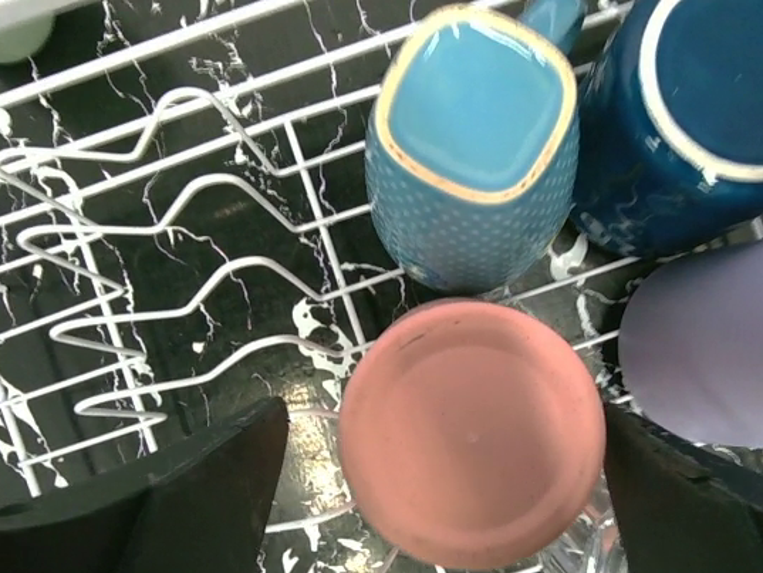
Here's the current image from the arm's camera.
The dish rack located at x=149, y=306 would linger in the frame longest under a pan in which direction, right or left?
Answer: left
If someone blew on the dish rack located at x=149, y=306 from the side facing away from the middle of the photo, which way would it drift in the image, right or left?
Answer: right
